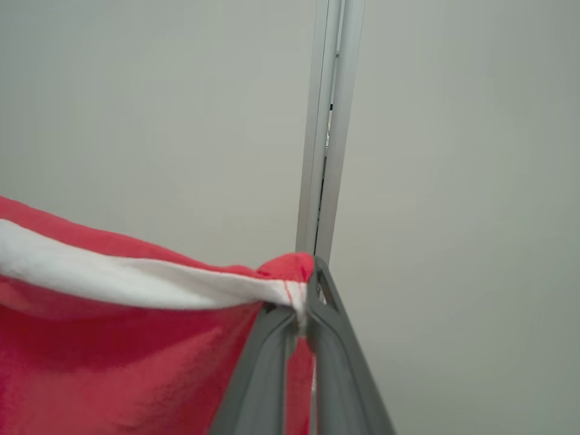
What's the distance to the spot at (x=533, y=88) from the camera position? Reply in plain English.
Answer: The depth is 36.3 cm.
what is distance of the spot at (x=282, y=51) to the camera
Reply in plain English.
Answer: 44.3 cm from the camera.
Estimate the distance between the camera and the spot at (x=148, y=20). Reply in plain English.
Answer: The spot at (x=148, y=20) sits about 46.2 cm away.
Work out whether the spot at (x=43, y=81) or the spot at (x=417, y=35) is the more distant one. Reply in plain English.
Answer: The spot at (x=43, y=81), it's more distant.
